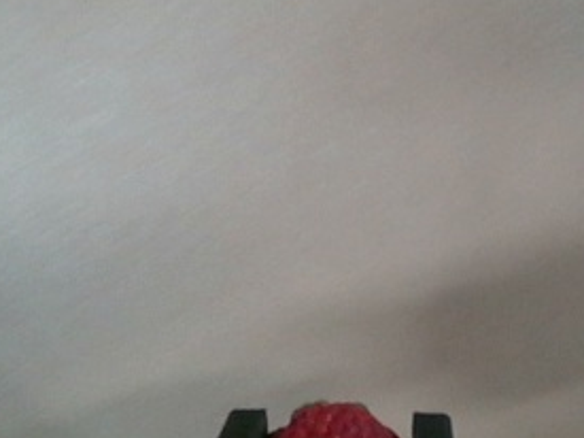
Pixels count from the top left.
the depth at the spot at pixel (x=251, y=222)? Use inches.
8.5
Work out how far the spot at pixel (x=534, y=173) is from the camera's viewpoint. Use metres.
0.203
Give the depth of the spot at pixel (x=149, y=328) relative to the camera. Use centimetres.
22.6
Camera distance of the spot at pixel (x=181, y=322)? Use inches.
8.8
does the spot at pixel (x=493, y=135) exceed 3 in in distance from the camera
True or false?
True
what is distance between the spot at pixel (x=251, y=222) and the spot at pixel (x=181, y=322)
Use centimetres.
3.3
